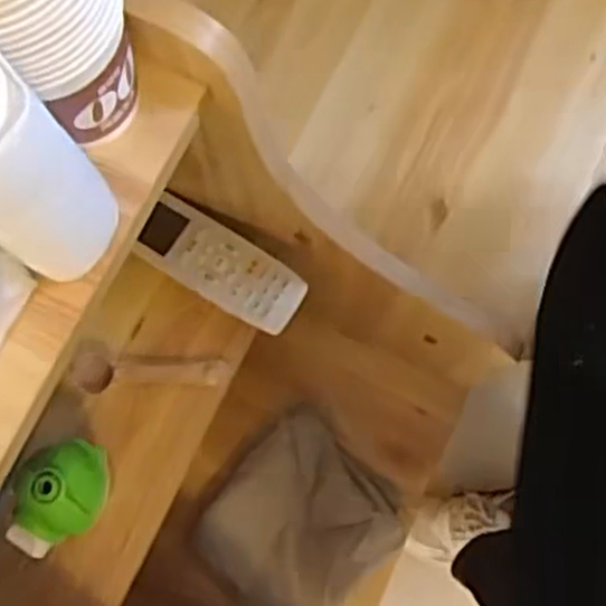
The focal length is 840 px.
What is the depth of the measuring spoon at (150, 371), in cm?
60.1
